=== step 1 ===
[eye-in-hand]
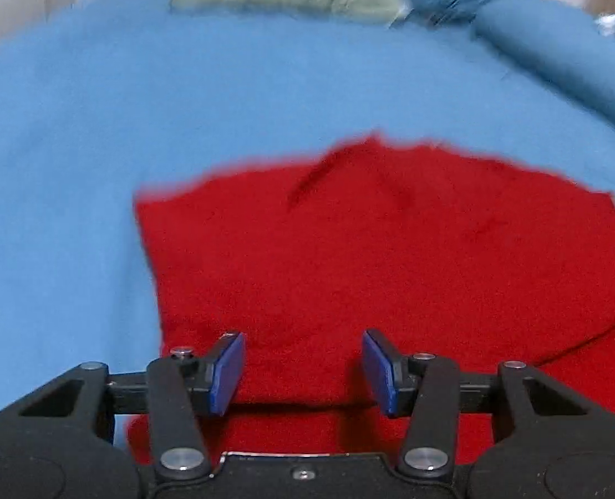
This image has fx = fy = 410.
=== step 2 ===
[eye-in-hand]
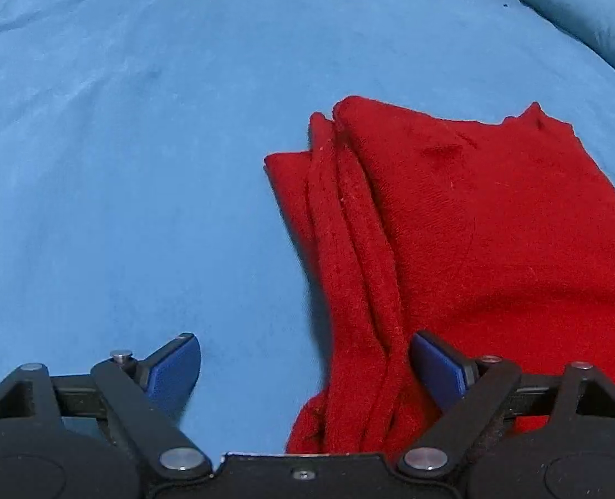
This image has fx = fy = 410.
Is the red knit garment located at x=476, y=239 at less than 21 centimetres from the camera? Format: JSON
{"result": true}

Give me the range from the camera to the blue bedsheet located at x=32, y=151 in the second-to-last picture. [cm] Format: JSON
{"result_cm": 27.4}

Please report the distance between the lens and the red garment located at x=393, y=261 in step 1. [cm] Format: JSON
{"result_cm": 23.4}

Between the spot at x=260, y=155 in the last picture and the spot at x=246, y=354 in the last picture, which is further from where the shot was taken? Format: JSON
{"result": "spot at x=260, y=155 in the last picture"}

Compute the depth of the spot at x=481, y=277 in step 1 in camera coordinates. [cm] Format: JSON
{"result_cm": 23.5}

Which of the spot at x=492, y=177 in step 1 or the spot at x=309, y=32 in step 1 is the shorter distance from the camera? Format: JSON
{"result": "spot at x=492, y=177 in step 1"}

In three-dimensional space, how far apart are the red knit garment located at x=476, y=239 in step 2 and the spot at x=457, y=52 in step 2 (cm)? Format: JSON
{"result_cm": 35.0}

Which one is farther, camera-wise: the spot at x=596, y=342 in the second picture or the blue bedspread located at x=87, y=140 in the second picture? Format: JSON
{"result": "blue bedspread located at x=87, y=140 in the second picture"}

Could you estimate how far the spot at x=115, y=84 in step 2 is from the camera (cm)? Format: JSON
{"result_cm": 26.0}

